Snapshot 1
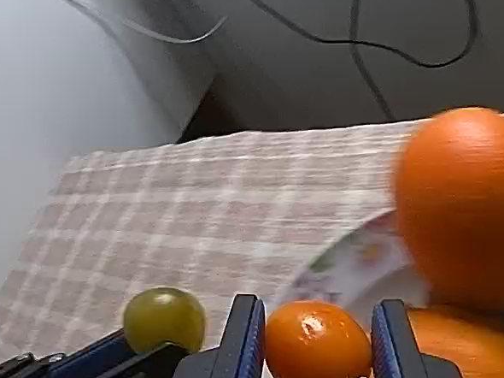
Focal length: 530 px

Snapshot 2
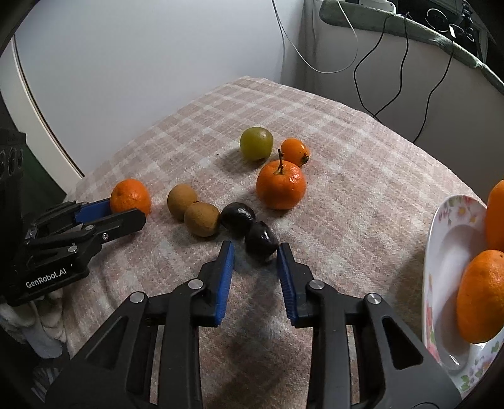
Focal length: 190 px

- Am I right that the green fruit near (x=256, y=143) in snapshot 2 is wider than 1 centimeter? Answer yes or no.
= Yes.
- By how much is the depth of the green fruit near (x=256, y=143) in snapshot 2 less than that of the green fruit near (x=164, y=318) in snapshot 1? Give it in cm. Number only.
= 2.8
